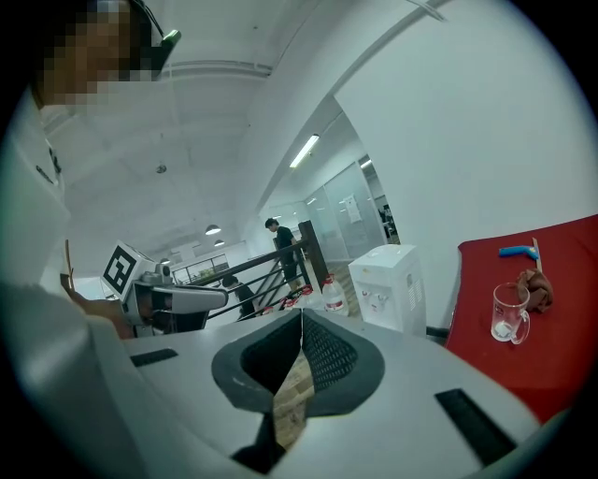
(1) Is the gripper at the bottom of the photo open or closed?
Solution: Open, with a gap between its jaws
(2) Which is at a greater distance from the camera, the dispenser @ (x=392, y=283) or the spot at pixel (x=220, y=123)?
Solution: the spot at pixel (x=220, y=123)
(3) How long would a straight line from the dispenser @ (x=392, y=283) to the spot at pixel (x=186, y=150) be? (Unit: feet)
Solution: 12.1 ft
(4) Which is closer to the camera if you compare the spot at pixel (x=315, y=204) and the spot at pixel (x=229, y=138)?
Solution: the spot at pixel (x=229, y=138)
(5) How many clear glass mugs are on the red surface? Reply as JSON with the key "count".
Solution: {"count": 1}
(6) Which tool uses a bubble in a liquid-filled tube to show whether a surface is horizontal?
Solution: A spirit level
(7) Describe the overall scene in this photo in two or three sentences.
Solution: A wide-angle view shows a bright indoor space with white walls, a dark railing and glass partitions, with a gripper in the foreground. On the right, some small items rest on a red surface, and a white appliance stands near the middle. A person in dark clothes stands by the railing, and someone with a blurred face is close to the camera at the upper left.
(8) How far away does the spot at pixel (x=349, y=313) sit from the point where this was shot? (Unit: feet)
Solution: 5.1 ft
